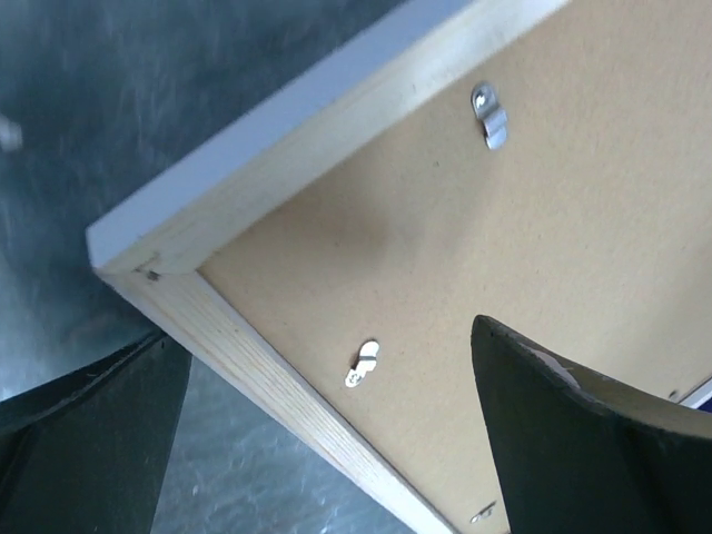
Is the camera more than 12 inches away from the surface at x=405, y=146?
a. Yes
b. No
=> b
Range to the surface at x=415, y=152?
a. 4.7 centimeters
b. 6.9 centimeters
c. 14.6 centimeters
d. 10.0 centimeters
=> c
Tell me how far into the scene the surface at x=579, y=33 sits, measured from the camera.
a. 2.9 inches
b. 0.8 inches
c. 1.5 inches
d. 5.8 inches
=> d
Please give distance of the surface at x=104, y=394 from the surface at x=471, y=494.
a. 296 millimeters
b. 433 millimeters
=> a
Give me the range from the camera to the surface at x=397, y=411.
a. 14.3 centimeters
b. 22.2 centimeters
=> b
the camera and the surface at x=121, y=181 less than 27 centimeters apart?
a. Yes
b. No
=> a
